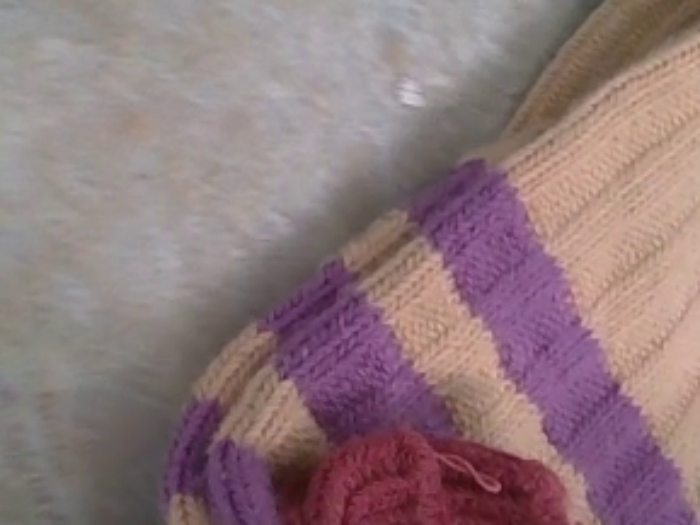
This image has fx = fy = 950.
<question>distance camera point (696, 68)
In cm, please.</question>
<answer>about 11.9cm</answer>
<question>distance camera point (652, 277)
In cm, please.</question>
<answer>about 12.6cm</answer>
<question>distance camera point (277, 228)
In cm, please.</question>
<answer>about 10.0cm</answer>
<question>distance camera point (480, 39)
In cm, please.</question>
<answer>about 11.5cm</answer>
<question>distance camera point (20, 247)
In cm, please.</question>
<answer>about 8.3cm</answer>
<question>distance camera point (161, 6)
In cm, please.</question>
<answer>about 8.9cm</answer>
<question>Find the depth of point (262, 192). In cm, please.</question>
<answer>about 9.8cm</answer>
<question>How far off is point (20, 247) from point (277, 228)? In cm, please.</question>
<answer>about 2.8cm</answer>
